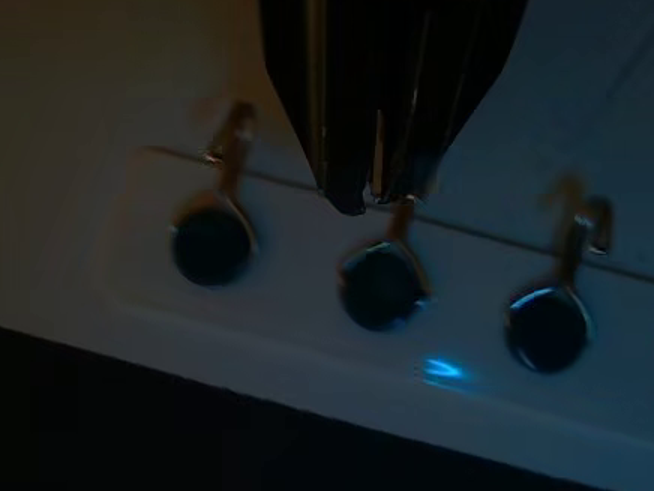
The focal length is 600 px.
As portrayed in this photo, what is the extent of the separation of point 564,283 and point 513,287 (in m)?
0.01

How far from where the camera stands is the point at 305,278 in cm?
14.3

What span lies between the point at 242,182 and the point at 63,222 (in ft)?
0.15

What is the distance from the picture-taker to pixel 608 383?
14.2 centimetres

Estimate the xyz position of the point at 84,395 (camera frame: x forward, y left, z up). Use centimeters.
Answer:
(14.7, 6.1, -3.8)

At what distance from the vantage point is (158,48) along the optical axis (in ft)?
0.46

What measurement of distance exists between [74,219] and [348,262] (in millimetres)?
68

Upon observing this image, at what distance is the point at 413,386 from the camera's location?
5.65 inches

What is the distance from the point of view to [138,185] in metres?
0.14

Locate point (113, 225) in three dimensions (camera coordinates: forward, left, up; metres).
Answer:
(0.144, 0.052, 0.005)

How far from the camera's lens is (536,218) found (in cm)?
14.2

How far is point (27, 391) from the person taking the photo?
0.15m

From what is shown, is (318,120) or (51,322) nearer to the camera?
(318,120)

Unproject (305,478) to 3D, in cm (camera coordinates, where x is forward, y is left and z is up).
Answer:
(14.6, 0.6, -5.8)

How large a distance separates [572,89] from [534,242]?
0.04m

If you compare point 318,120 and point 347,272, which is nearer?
point 318,120

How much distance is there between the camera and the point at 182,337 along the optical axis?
145 mm

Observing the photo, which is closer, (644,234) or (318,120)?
(318,120)

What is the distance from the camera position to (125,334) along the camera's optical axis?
0.15m

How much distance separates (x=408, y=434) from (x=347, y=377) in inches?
0.82
